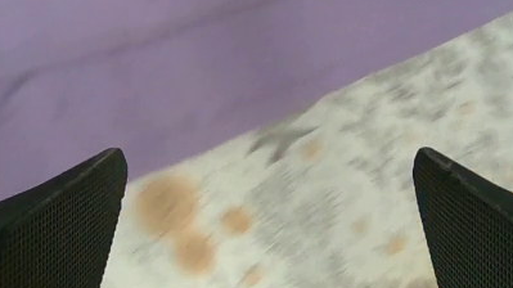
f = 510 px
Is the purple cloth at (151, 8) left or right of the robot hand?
left
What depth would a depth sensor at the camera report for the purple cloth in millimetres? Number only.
368
